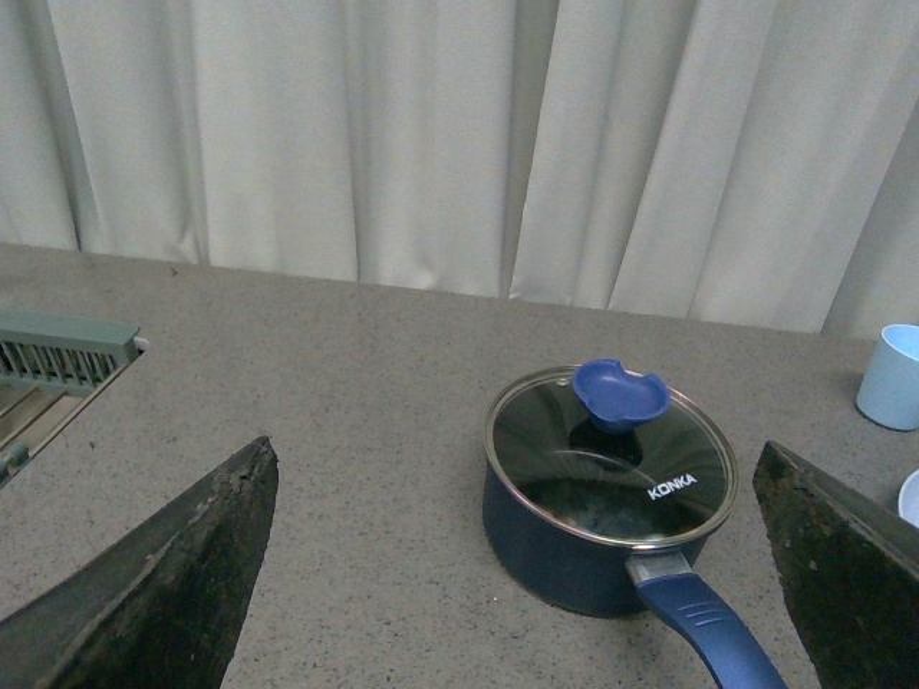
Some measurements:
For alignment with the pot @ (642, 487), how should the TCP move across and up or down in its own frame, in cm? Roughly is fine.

right 10; down 18

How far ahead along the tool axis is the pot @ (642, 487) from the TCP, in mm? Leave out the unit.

187

